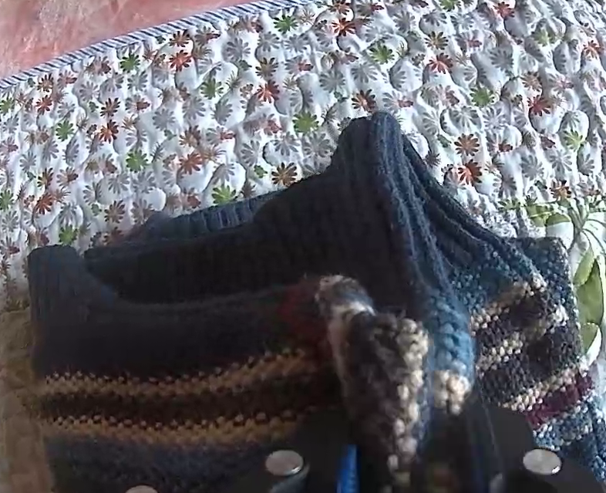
Please tell me the depth of pixel column 502, row 244 as seen from the camera. A rough figure will do. Tell me briefly.
The depth of pixel column 502, row 244 is 208 millimeters.
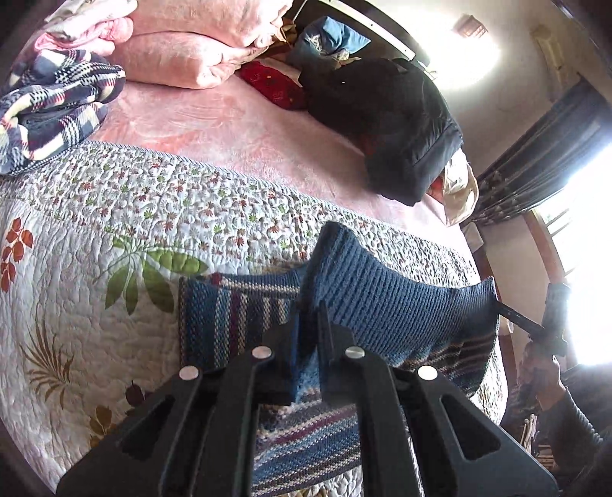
Please tell me the depth of pixel column 248, row 78 as seen from the camera. A rough figure will do. Tell me briefly.
The depth of pixel column 248, row 78 is 572 millimeters.
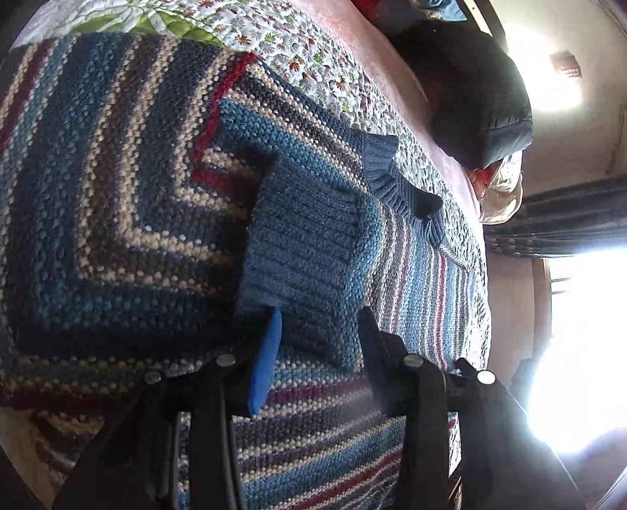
Please tell me the depth of pixel column 398, row 255 as seen from the camera. A rough figure will do. Tell me briefly.
The depth of pixel column 398, row 255 is 198 millimeters.
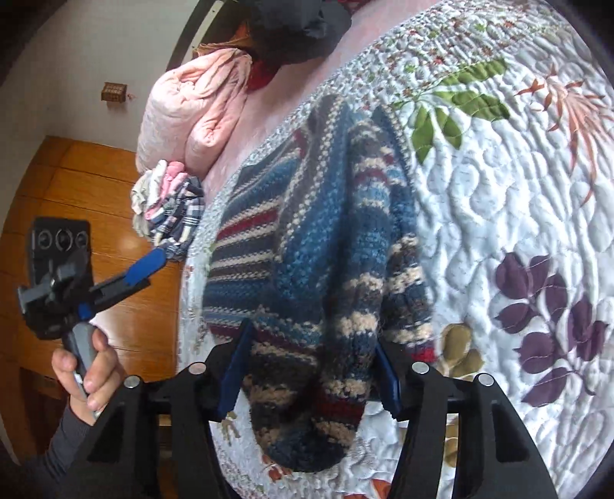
Please tell me the depth of pixel column 357, row 93 as seen from the camera. A rough figure will do. Tell me briefly.
The depth of pixel column 357, row 93 is 225 millimeters.
